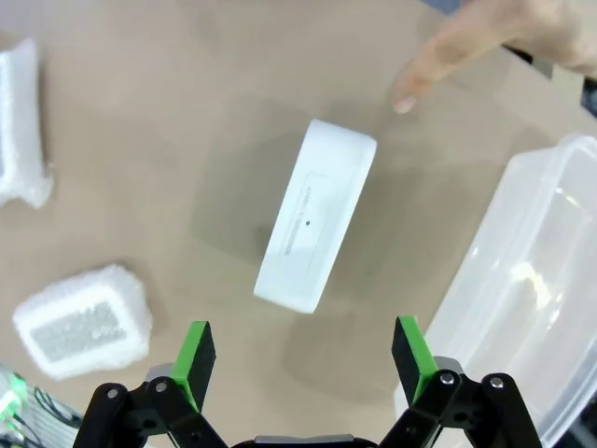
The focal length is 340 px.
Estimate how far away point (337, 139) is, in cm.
21.5
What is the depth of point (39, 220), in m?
0.298
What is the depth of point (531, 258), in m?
0.305
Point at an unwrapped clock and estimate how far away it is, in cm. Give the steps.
Location: (316, 215)
Edges: (282, 305), (345, 128)
Span in the image = √((345 - 282)² + (305 - 128)²) = 188 px
Real span ≈ 13.1 cm
Depth = focal length × real span / span in the image = 340 × 13.1 / 188 = 23.7 cm
